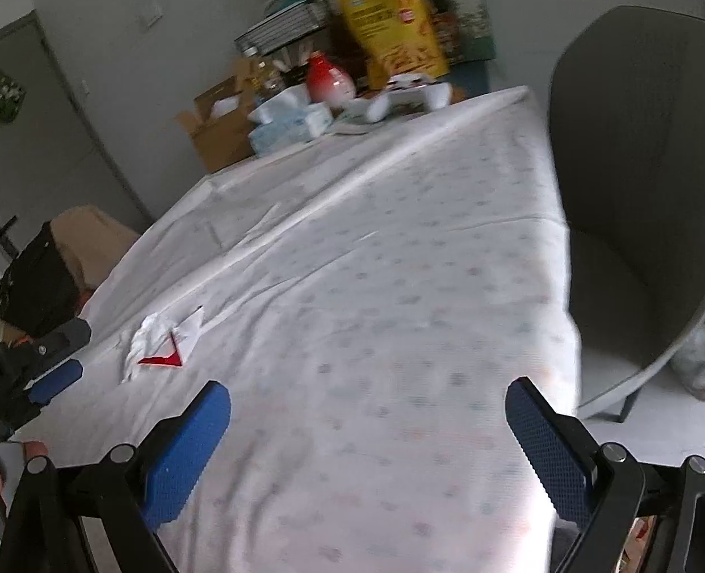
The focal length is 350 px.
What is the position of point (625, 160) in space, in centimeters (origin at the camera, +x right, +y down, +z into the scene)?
(45.9, -21.3, 42.6)

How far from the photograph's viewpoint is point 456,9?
62.8 cm

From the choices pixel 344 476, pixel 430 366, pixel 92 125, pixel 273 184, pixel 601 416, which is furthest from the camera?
pixel 92 125

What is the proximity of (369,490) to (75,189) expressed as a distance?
194.9 cm

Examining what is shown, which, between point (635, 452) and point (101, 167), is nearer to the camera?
point (635, 452)

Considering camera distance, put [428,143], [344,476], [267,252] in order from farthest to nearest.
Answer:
[428,143], [267,252], [344,476]

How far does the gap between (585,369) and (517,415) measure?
44.1 centimetres

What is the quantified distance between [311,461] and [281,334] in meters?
0.112

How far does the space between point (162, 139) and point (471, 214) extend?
1560mm

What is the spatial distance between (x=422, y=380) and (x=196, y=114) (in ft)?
2.617

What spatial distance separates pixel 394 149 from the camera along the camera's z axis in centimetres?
40.2

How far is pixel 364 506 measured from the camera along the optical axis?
0.156 metres

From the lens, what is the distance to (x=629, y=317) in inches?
16.87

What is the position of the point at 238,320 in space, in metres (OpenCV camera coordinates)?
(-0.104, 0.031, 0.307)

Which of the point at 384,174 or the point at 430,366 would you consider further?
the point at 384,174

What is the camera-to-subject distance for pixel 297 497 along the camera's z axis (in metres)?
0.172

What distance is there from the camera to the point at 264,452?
20.1cm

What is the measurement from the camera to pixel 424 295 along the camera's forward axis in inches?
9.63

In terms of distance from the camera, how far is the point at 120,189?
161.0cm

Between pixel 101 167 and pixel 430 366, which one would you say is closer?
pixel 430 366

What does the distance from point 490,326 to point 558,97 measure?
22.15 inches

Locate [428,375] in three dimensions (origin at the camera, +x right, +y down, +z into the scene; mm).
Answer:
(45, 53, 200)

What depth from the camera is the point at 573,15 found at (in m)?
0.554
